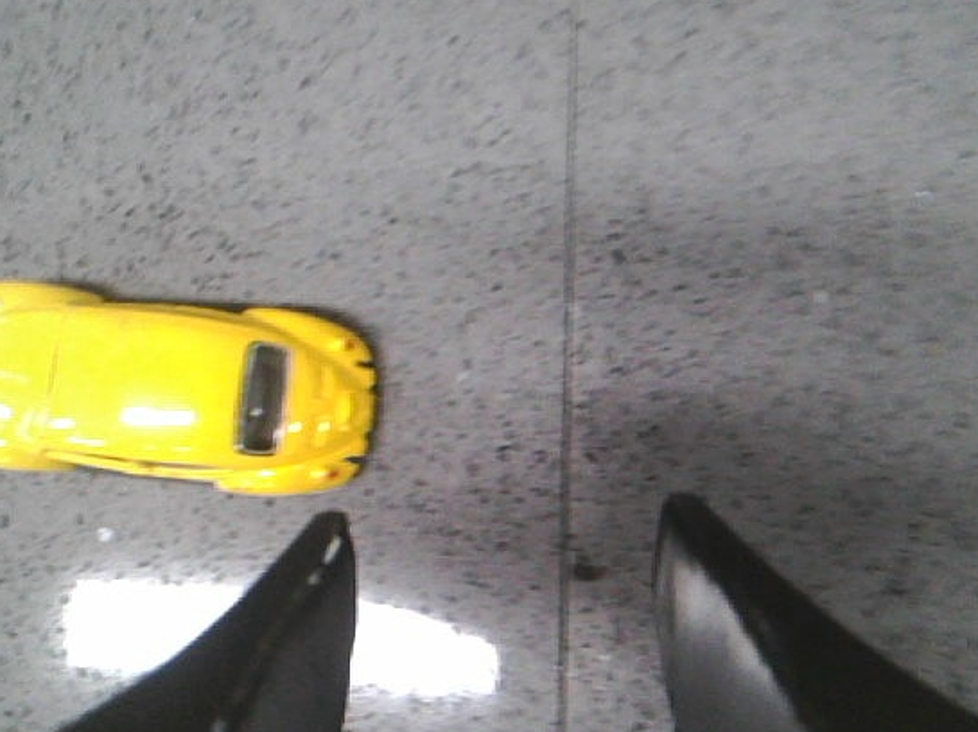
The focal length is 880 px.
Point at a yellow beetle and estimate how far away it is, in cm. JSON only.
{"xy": [252, 402], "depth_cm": 20.7}
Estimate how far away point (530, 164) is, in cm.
24.7
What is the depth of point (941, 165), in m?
0.243
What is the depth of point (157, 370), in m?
0.204
